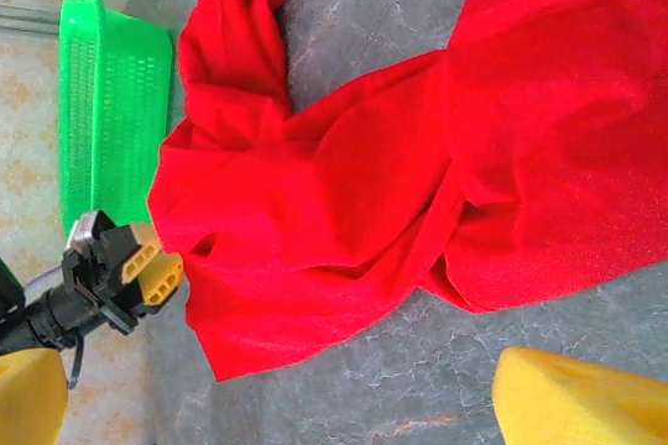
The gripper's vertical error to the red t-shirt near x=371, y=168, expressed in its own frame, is 0.032 m down.
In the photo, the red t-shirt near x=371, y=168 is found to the right of the gripper.
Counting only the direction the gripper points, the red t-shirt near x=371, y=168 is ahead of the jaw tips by 0.170 m.
